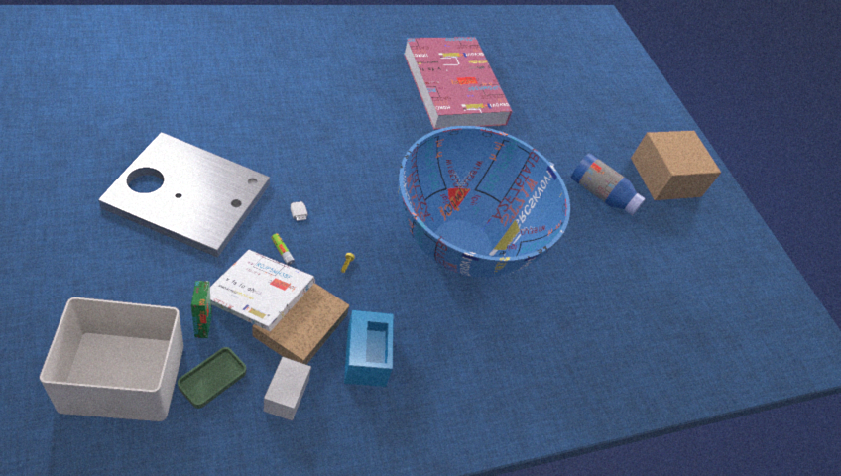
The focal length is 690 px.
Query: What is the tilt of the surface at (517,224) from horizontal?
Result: Approx. 52°.
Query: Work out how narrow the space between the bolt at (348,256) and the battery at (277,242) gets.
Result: Approx. 2 inches.
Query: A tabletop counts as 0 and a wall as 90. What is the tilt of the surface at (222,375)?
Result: Approx. 0°.
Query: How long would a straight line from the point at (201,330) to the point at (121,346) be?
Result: Approx. 3 inches.
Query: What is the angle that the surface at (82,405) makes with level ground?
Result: Approx. 90°.
